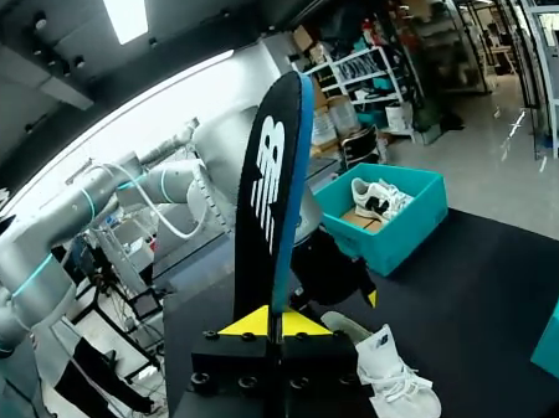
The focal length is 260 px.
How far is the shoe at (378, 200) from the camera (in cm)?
83.1
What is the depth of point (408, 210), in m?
0.577
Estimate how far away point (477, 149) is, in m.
2.210
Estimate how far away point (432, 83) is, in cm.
280.3
